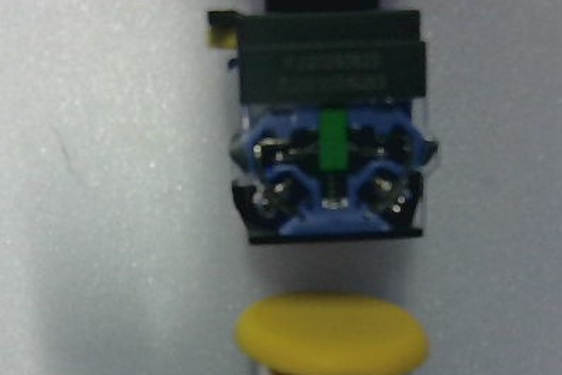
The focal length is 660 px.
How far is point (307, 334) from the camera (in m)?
0.13
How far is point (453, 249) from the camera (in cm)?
15.2
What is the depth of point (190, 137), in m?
0.14
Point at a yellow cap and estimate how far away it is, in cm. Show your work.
Position in the image: (323, 337)
Edges: (235, 333), (426, 340)
Apparent size = √((426 − 235)² + (340 − 333)²) = 191 px
True size ≈ 3.8 cm
Depth = focal length × true size ÷ apparent size = 660 × 3.8 ÷ 191 = 13.1 cm
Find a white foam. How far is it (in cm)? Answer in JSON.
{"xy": [75, 104], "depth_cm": 14.3}
